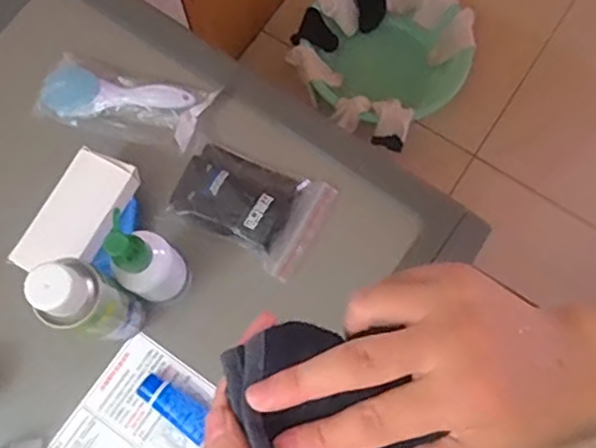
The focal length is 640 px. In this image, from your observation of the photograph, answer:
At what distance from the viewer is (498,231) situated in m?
1.390

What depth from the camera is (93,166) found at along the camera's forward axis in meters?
0.553

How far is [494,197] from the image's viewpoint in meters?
1.411

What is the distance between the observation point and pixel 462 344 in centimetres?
26.1

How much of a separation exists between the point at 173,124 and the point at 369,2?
993 mm

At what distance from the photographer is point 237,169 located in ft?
1.942

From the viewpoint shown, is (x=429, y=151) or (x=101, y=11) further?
(x=429, y=151)

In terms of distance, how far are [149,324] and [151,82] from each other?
234 mm

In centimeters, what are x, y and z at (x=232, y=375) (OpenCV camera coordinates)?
(-2.8, 6.5, 27.4)

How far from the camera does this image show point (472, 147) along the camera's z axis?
1.429 m

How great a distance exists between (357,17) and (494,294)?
4.264 feet

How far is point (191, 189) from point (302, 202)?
0.334ft

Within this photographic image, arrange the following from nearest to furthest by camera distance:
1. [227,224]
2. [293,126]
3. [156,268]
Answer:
[156,268], [227,224], [293,126]

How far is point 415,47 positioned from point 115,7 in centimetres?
96.3

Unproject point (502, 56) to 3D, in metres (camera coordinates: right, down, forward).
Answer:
(0.465, -0.382, 1.444)

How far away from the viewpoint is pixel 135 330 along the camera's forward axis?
1.850ft

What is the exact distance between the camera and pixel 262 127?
62.4cm

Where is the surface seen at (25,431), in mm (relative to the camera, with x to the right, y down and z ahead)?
(-239, 182, 556)

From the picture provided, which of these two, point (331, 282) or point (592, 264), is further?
point (592, 264)

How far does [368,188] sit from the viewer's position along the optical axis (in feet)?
1.957

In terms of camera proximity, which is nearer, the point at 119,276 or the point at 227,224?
the point at 119,276

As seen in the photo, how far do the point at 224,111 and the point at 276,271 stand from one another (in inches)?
6.70

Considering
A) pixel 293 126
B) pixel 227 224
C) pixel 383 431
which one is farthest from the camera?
pixel 293 126
